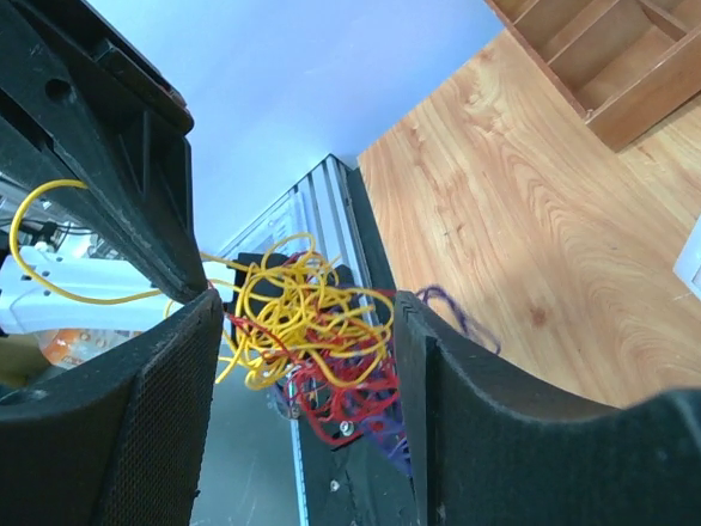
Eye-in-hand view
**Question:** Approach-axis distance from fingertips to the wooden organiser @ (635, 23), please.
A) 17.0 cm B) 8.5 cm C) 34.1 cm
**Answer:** C) 34.1 cm

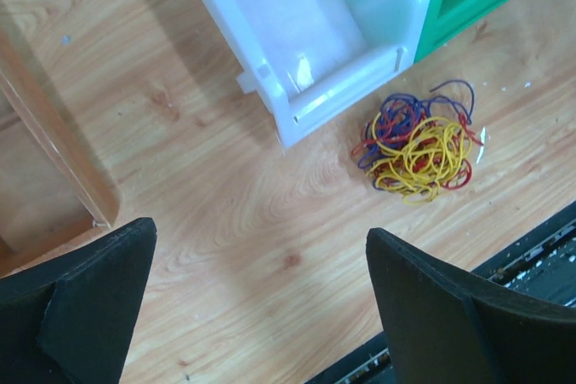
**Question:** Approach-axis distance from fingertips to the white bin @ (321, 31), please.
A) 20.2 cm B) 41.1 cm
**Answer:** A) 20.2 cm

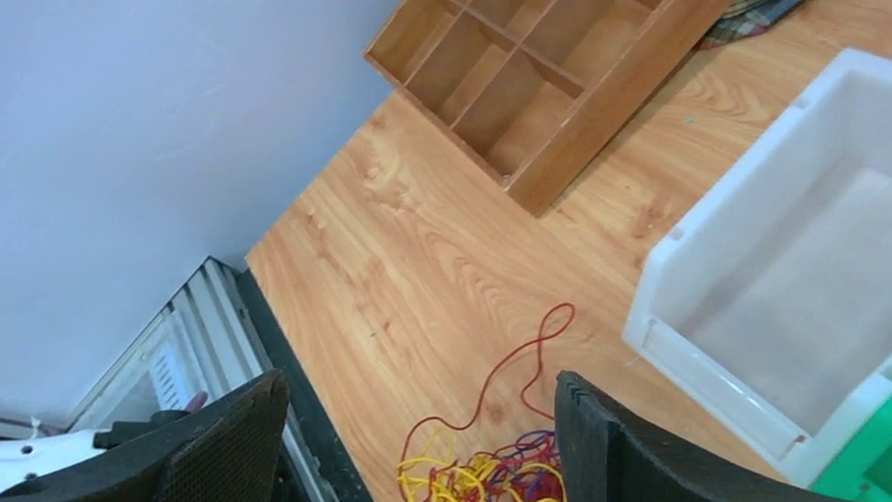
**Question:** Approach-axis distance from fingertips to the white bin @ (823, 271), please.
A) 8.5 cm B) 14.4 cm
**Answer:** B) 14.4 cm

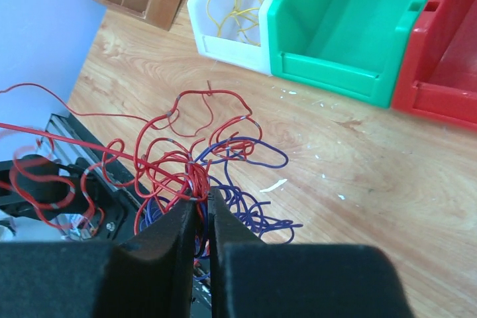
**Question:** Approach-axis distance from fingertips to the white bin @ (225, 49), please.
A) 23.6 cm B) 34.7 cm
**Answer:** A) 23.6 cm

